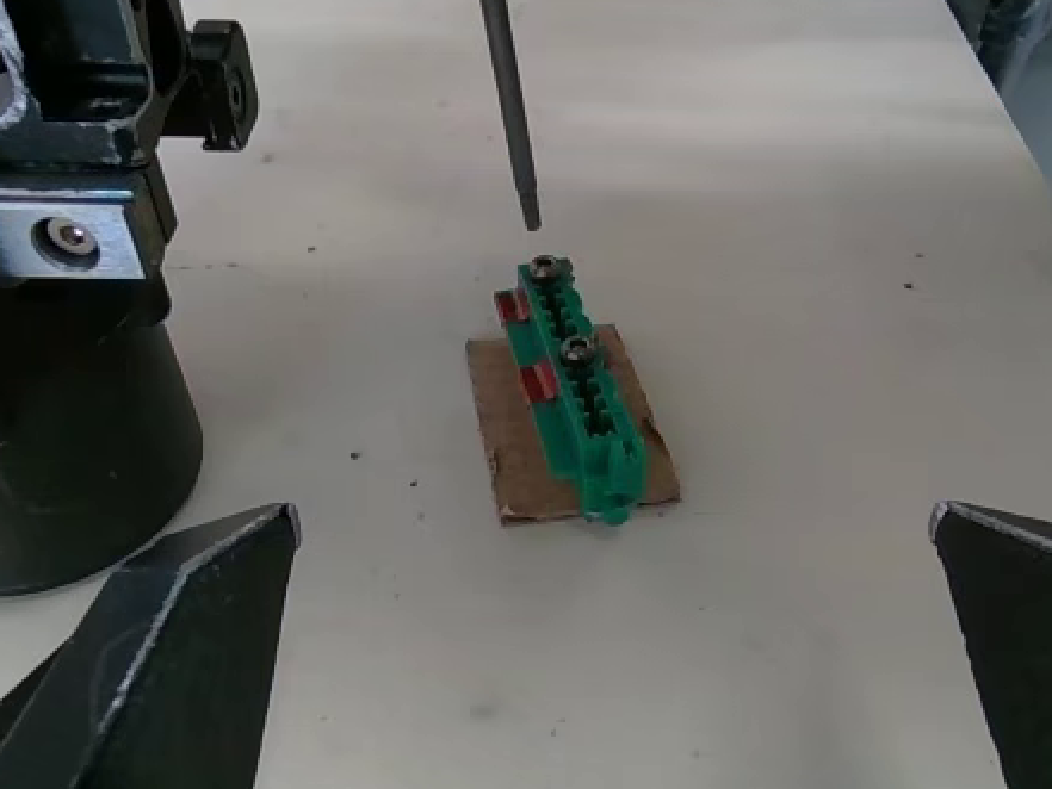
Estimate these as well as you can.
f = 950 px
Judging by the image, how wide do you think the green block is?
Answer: 0.013 meters
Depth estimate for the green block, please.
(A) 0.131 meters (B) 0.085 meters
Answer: (A) 0.131 meters
